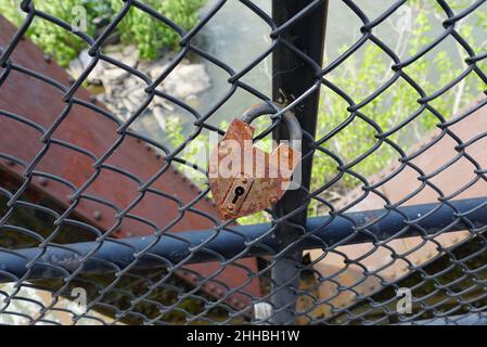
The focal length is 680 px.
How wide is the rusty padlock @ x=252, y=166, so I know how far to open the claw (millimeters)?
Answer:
65 millimeters
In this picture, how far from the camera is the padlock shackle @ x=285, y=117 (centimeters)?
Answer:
54.2 centimeters
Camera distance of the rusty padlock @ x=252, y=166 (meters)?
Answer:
0.531 meters
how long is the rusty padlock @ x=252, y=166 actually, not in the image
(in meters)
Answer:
0.097 meters
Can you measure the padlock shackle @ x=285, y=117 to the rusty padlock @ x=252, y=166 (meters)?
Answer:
0.049 meters
